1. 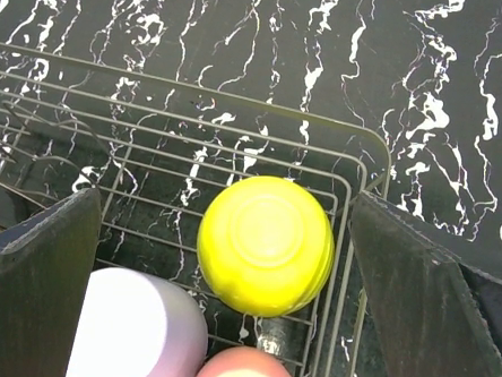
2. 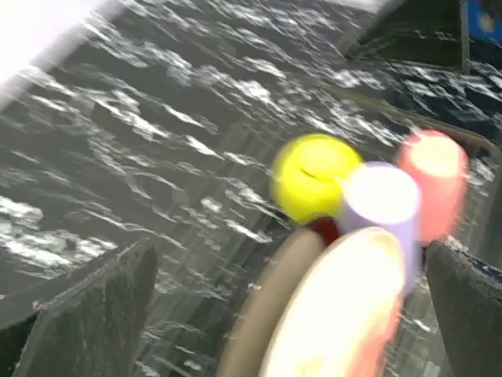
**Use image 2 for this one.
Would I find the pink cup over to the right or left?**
right

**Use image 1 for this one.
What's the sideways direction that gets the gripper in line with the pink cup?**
left

